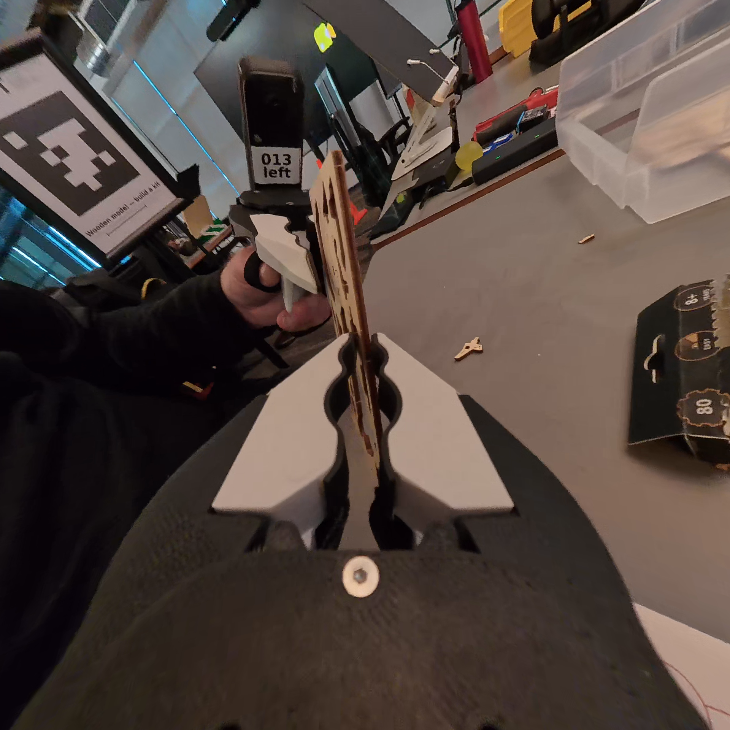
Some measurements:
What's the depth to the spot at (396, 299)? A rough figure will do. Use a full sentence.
In camera coordinates, the spot at (396, 299) has a depth of 39 centimeters.

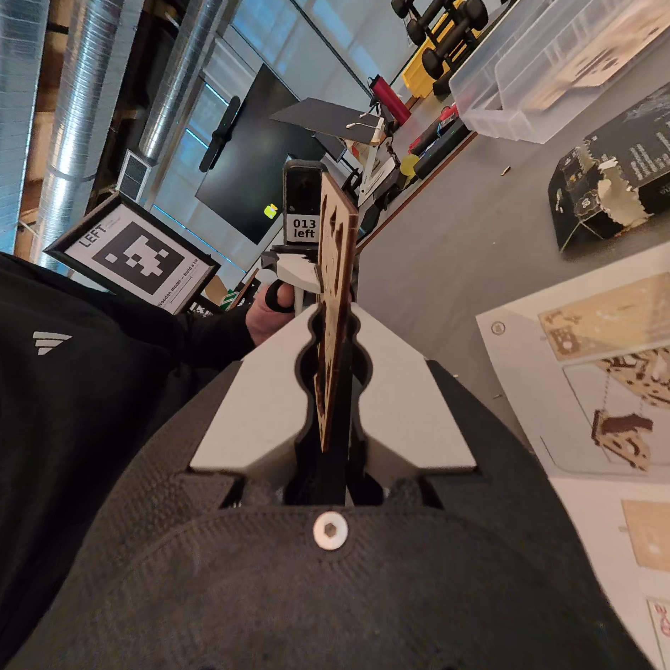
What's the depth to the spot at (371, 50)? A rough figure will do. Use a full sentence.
In camera coordinates, the spot at (371, 50) has a depth of 380 centimeters.

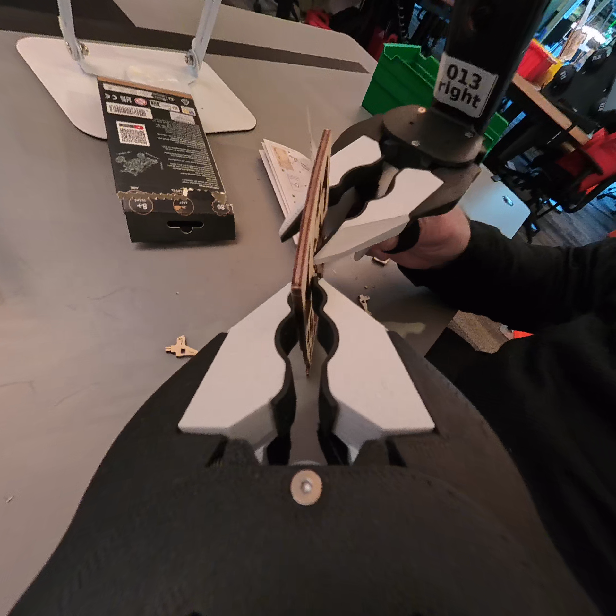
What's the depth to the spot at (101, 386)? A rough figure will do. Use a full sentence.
In camera coordinates, the spot at (101, 386) has a depth of 18 centimeters.

